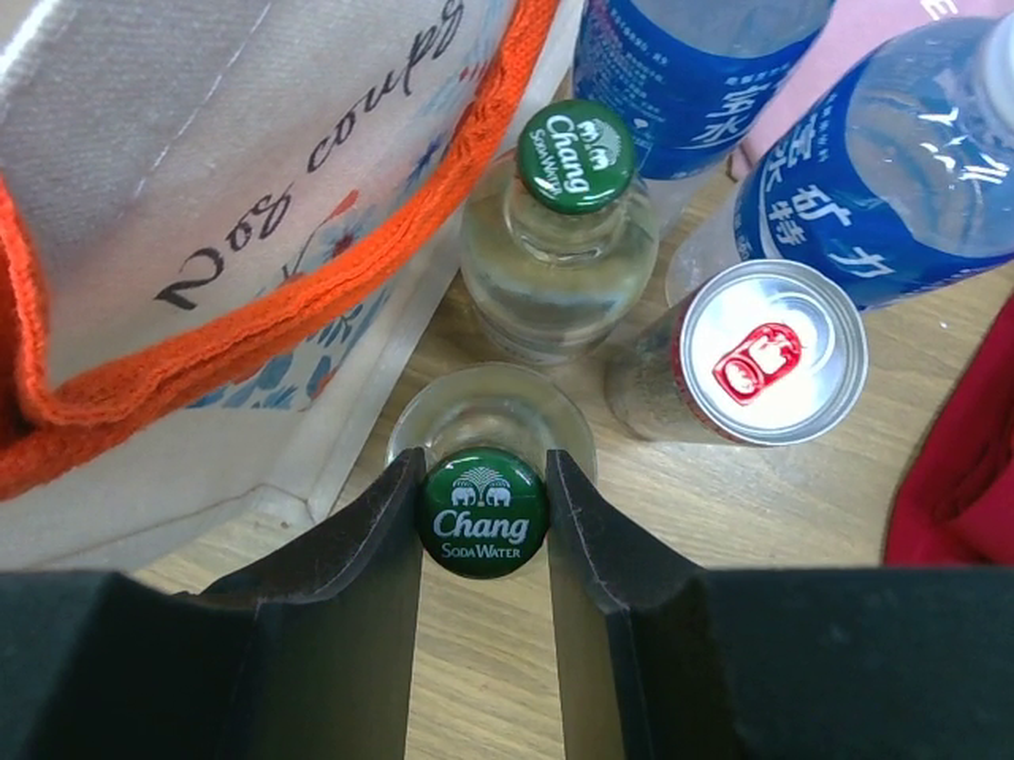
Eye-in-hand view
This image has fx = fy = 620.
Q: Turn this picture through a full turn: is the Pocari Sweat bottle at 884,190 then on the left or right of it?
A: right
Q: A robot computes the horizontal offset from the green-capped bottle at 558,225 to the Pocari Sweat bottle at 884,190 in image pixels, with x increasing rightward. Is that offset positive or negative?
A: positive
